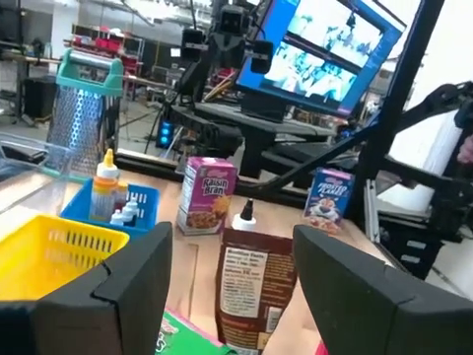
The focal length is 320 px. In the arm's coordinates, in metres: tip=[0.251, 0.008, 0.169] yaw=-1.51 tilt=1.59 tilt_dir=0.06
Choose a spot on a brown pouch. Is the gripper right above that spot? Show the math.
Brown pouch: at (246, 282)
Spot straight below the gripper: below the picture
Offset right in the picture ≈ 0.055 m
Offset up in the picture ≈ 0.152 m
Picture right, in the arm's axes = (cos(yaw), sin(yaw)) = (cos(-1.51), sin(-1.51)) = (0.061, -0.998)
Picture up, in the arm's axes = (-sin(yaw), cos(yaw)) = (0.998, 0.061)
Move = offset right * picture right + offset up * picture up = 0.055 * (0.061, -0.998) + 0.152 * (0.998, 0.061) = (0.155, -0.046) m
Goal = tip + move = (0.251, 0.008) + (0.155, -0.046) = (0.406, -0.038) m
Length of the move = sqrt(0.155^2 + (-0.046)^2) = 0.162 m
Lined up (within 0.02 m)? 0.162 >= 0.02, so no
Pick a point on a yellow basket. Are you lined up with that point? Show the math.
Yellow basket: at (25, 258)
Spot straight below the gripper: below the picture
Offset right in the picture ≈ -0.173 m
Offset up in the picture ≈ 0.201 m
Picture right, in the arm's axes = (cos(yaw), sin(yaw)) = (cos(-1.51), sin(-1.51)) = (0.061, -0.998)
Picture up, in the arm's axes = (-sin(yaw), cos(yaw)) = (0.998, 0.061)
Move = offset right * picture right + offset up * picture up = -0.173 * (0.061, -0.998) + 0.201 * (0.998, 0.061) = (0.190, 0.185) m
Goal = tip + move = (0.251, 0.008) + (0.190, 0.185) = (0.441, 0.193) m
Length of the move = sqrt(0.190^2 + 0.185^2) = 0.265 m
Lined up (within 0.02 m)? 0.265 >= 0.02, so no
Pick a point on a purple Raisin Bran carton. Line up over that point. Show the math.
Purple Raisin Bran carton: at (209, 193)
Spot straight below the gripper: below the picture
Offset right in the picture ≈ 0.026 m
Offset up in the picture ≈ 0.398 m
Picture right, in the arm's axes = (cos(yaw), sin(yaw)) = (cos(-1.51), sin(-1.51)) = (0.061, -0.998)
Picture up, in the arm's axes = (-sin(yaw), cos(yaw)) = (0.998, 0.061)
Move = offset right * picture right + offset up * picture up = 0.026 * (0.061, -0.998) + 0.398 * (0.998, 0.061) = (0.399, -0.002) m
Goal = tip + move = (0.251, 0.008) + (0.399, -0.002) = (0.650, 0.006) m
Length of the move = sqrt(0.399^2 + (-0.002)^2) = 0.399 m
Lined up before moving (within 0.02 m)? 0.399 >= 0.02, so no
